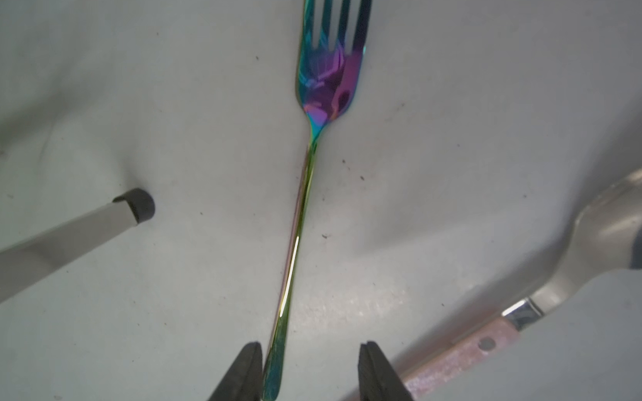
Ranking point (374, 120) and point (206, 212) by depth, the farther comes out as point (206, 212).
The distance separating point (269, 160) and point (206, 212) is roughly 42 millimeters.
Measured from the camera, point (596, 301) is 110 millimeters away.
